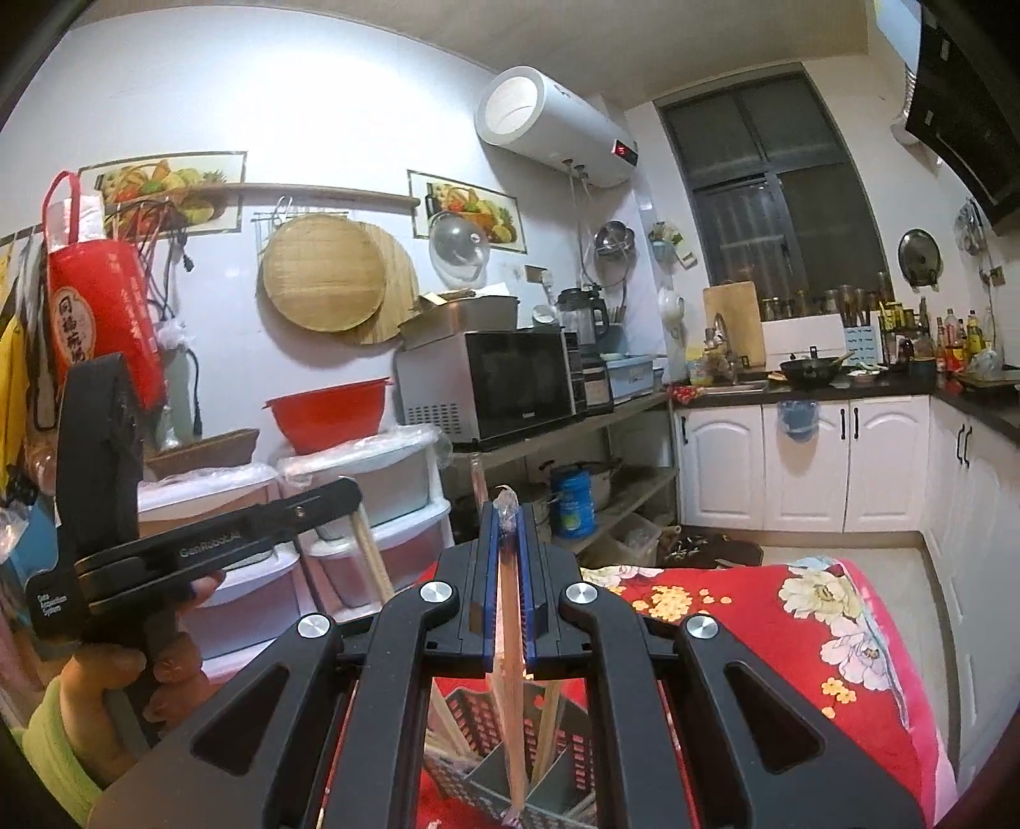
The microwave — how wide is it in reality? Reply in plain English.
Somewhere near 27.7 centimeters.
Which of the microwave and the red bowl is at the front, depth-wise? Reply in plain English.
The red bowl is closer to the camera.
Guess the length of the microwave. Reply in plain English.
It's 50.9 centimeters long.
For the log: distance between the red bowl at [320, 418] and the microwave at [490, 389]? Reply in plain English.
Close to 40.9 centimeters.
